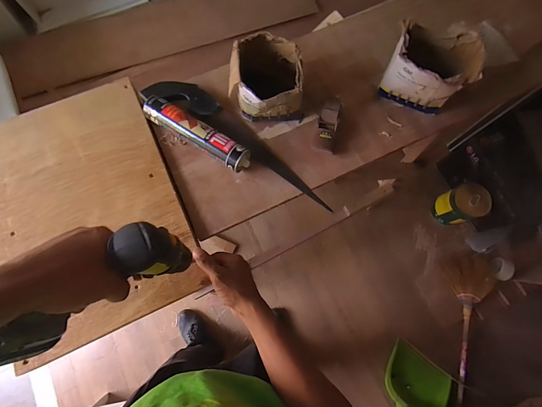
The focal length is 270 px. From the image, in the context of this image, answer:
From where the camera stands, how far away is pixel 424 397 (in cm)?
112.4

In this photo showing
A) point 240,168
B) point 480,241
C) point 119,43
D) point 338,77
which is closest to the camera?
point 240,168

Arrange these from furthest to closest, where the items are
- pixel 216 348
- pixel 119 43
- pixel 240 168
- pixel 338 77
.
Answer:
pixel 119 43
pixel 216 348
pixel 338 77
pixel 240 168

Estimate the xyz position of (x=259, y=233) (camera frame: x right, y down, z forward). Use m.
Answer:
(-0.060, 0.148, 1.350)

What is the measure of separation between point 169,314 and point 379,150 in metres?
1.155

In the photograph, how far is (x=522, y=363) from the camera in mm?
1166

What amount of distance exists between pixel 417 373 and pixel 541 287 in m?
0.591

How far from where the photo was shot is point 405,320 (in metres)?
1.241

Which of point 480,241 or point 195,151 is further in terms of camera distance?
point 480,241

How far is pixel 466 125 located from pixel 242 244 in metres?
1.163

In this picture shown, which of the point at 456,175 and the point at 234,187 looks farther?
the point at 456,175

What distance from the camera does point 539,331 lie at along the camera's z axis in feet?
3.618

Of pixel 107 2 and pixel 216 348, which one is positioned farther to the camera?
pixel 107 2

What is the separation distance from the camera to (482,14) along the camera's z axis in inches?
23.66

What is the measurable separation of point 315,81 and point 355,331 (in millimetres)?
1109

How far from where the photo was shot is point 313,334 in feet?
4.058

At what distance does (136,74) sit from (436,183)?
178.8cm

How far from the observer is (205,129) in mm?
495

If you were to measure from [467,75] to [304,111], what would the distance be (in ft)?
0.928

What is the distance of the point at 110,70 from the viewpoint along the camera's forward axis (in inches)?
62.10

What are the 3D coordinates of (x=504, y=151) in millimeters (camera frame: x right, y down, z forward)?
(976, -217, 1141)

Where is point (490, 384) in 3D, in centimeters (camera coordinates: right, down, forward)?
(99.7, 82.2, 123.6)

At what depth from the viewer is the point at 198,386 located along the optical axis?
352 millimetres
